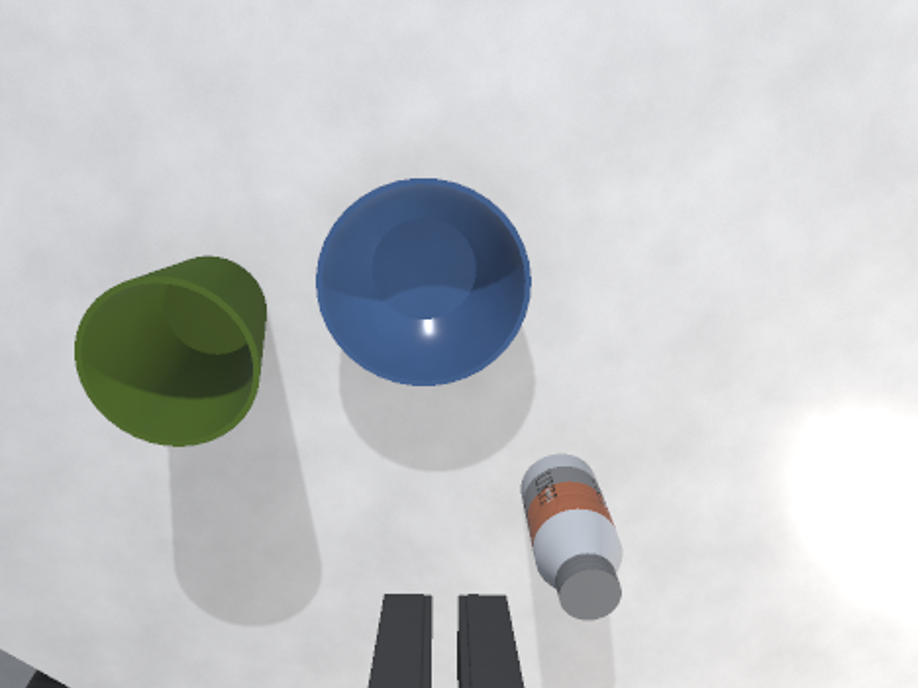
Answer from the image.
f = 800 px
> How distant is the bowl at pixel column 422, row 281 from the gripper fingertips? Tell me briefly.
I'd put it at 30.0 cm.
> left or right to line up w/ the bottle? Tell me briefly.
Going by the photo, right.
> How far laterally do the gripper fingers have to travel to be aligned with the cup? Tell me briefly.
Looks like 14.0 cm left.
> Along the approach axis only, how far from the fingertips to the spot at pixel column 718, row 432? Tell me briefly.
Approx. 30.8 cm.
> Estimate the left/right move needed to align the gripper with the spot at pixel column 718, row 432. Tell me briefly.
I'd say 16.1 cm right.
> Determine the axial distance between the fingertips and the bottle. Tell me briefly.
That'd be 23.0 cm.
